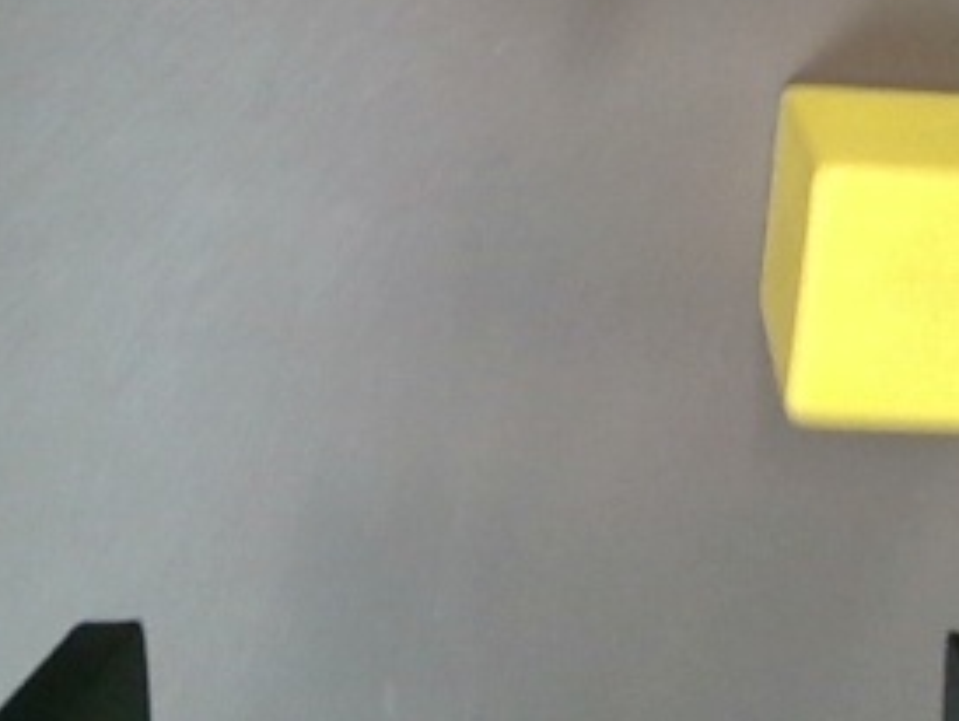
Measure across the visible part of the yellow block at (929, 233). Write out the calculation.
Real span ≈ 6.4 cm
Edges: (917, 429), (938, 97)
Span in the image = √((938 − 917)² + (429 − 97)²) = 333 px
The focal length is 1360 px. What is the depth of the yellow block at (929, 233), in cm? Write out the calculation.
Depth = focal length × real span / span in the image = 1360 × 6.4 / 333 = 26.1 cm
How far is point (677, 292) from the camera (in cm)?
28.8
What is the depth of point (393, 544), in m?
0.307
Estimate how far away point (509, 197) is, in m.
0.279
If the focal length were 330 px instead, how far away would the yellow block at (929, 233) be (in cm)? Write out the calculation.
Depth = focal length × real span / span in the image = 330 × 6.4 / 333 = 6.3 cm
